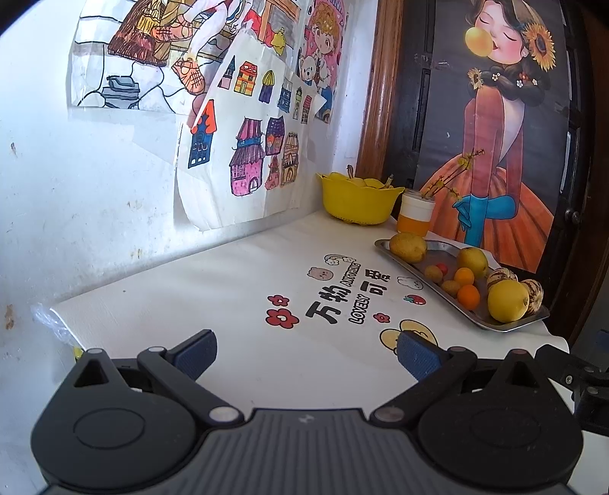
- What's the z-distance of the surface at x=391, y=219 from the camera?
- 76.5 centimetres, roughly.
